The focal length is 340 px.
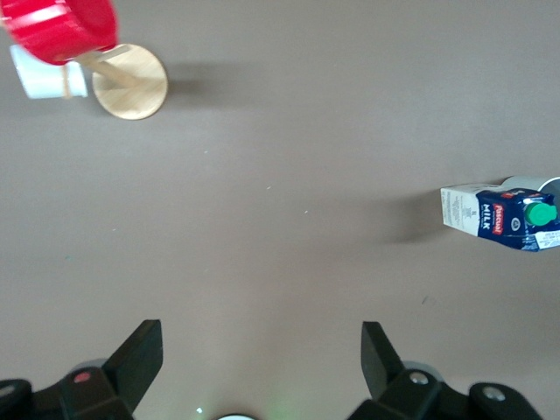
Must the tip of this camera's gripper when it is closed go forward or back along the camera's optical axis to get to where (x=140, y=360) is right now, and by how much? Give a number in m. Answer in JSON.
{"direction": "back", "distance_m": 0.035}

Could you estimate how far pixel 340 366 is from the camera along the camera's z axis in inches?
26.95

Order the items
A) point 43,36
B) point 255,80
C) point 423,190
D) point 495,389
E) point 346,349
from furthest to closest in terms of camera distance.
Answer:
point 346,349 → point 423,190 → point 255,80 → point 43,36 → point 495,389

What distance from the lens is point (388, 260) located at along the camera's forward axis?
25.70 inches

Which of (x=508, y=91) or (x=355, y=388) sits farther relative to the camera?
(x=355, y=388)

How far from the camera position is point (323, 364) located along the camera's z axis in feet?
2.239

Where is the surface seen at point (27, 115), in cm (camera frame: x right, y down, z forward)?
(-44.6, -17.2, 58.7)

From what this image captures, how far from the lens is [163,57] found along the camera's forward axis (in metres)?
0.581

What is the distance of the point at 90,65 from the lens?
0.424 metres

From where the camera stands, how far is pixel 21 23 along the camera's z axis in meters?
0.309

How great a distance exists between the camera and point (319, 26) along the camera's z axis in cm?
58.2

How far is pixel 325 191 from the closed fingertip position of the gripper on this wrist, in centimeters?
48.3

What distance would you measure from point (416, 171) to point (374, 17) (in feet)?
0.918

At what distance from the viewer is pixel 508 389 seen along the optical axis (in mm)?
97

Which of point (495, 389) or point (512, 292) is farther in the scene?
point (512, 292)

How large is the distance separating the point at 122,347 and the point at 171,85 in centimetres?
55.5

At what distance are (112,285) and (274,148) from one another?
15.78 inches

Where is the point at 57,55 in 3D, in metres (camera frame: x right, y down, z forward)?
(-0.225, -0.158, 0.335)

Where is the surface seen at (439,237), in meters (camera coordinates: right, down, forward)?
(0.302, 0.046, 0.650)

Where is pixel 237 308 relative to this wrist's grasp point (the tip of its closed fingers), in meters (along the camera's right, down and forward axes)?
(-0.077, 0.121, 0.493)

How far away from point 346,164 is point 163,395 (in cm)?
58.5

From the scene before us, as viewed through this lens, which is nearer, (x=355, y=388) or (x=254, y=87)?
(x=254, y=87)

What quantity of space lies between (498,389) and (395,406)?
0.034m

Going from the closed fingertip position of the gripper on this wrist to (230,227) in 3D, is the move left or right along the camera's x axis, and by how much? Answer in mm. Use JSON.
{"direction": "left", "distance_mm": 87}

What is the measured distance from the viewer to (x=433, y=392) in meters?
0.098

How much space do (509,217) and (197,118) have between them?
51.5cm

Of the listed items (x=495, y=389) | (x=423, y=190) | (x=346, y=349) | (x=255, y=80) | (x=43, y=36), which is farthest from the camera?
(x=346, y=349)
